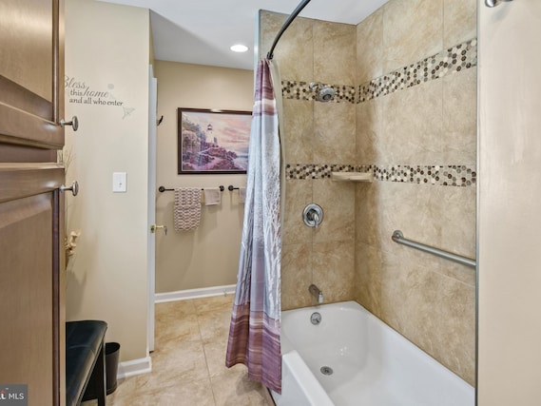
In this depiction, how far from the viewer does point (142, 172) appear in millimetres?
2101

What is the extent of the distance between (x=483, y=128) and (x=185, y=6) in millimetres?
2131

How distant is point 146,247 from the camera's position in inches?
84.4

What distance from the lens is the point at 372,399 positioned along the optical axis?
5.77ft

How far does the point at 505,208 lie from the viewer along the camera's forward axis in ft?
1.74

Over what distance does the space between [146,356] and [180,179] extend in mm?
1727

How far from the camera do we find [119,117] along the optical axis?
6.68 ft

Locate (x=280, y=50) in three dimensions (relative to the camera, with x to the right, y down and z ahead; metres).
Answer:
(0.06, -1.03, 2.08)

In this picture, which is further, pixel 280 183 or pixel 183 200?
pixel 183 200

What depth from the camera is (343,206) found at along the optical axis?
7.45 feet

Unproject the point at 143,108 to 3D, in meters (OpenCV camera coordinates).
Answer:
(-0.87, -0.64, 2.08)

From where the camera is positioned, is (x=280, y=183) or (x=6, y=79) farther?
(x=280, y=183)

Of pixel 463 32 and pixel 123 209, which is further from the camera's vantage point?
pixel 123 209

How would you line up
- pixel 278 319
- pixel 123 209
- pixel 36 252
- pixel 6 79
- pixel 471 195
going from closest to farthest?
pixel 6 79, pixel 36 252, pixel 471 195, pixel 278 319, pixel 123 209

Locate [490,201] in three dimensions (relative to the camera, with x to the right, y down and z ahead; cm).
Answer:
(39, 0, 56)

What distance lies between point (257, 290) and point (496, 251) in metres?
1.47

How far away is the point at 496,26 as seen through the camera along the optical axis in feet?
1.78

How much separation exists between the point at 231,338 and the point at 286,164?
3.92ft

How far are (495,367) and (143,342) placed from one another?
2172mm

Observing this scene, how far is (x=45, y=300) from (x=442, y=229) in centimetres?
165

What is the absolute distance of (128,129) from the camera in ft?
6.76

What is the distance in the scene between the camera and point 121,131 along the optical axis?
2.05 metres

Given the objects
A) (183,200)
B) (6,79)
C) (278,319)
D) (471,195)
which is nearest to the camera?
(6,79)
